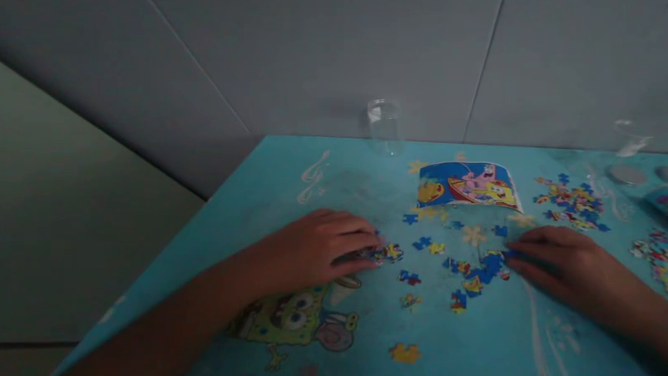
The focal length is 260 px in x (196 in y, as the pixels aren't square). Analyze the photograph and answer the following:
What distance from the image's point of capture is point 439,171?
36.6cm

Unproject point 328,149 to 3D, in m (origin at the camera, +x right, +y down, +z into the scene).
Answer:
(-0.008, -0.090, 0.476)

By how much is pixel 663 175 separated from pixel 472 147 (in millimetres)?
319

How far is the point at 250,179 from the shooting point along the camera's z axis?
46.0cm

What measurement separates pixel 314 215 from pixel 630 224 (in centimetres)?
41.8

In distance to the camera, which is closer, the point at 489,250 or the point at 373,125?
the point at 489,250

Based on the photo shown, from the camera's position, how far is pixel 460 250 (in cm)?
29.5

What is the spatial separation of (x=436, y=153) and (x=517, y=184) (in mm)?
150

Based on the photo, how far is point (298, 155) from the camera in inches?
18.95

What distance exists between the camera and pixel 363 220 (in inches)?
12.22

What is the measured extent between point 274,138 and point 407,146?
0.818 ft

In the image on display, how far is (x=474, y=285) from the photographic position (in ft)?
0.88

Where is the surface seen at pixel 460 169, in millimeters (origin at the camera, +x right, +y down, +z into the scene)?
(183, -34, 350)

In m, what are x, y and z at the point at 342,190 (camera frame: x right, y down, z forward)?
(0.014, 0.004, 0.402)

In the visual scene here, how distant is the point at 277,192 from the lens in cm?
42.9

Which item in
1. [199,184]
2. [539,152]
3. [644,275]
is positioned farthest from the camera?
[199,184]

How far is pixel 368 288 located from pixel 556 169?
1.212ft

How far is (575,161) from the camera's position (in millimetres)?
335

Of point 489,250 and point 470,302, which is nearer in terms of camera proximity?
point 470,302

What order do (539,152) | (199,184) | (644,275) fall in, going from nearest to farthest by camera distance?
(644,275) → (539,152) → (199,184)

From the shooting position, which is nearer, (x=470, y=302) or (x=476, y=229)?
(x=470, y=302)

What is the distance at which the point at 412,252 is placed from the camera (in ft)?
1.02

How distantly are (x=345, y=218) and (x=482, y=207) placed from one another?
0.19 metres
